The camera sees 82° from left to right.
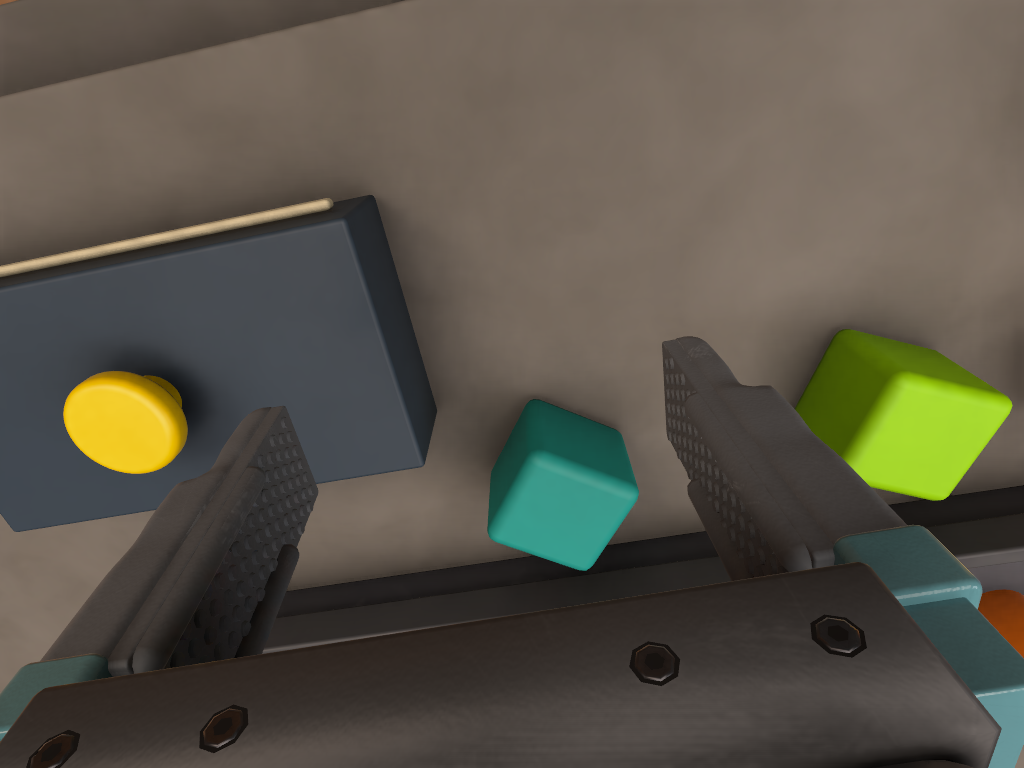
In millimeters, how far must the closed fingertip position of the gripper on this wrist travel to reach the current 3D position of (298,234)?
109

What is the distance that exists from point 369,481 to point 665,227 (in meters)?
0.201

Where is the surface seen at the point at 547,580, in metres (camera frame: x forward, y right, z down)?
(0.320, 0.019, 0.107)

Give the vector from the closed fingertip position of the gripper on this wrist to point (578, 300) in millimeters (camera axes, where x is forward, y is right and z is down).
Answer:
(121, 39, -48)

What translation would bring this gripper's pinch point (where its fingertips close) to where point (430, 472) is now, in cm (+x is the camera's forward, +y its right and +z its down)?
(16.6, -3.6, 3.9)

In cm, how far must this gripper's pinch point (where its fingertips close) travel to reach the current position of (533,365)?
13.9

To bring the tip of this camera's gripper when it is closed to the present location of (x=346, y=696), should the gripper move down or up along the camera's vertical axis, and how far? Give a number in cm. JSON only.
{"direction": "down", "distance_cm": 2.2}

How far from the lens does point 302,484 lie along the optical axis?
150mm

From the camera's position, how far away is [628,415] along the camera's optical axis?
0.302m

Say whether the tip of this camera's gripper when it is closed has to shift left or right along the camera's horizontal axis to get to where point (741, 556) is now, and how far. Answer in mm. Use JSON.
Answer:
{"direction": "right", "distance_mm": 50}

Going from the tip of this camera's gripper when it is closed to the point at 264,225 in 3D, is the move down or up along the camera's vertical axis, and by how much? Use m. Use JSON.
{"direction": "up", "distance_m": 0.071}

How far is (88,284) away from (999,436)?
16.82 inches

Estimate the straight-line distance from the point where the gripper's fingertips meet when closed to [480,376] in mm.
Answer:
140

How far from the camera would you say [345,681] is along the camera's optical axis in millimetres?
61

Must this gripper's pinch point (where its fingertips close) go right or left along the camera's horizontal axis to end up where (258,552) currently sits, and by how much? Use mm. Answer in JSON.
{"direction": "left", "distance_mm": 44}

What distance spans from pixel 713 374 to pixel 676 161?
0.503 ft

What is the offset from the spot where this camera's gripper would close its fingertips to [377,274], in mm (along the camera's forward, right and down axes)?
(82, -46, -53)

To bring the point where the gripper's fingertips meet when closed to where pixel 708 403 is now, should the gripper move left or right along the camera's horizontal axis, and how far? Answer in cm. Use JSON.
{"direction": "right", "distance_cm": 4.7}

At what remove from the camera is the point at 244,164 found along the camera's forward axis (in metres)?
0.247

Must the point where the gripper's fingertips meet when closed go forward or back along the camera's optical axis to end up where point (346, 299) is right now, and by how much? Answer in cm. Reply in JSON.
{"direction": "forward", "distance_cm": 6.9}
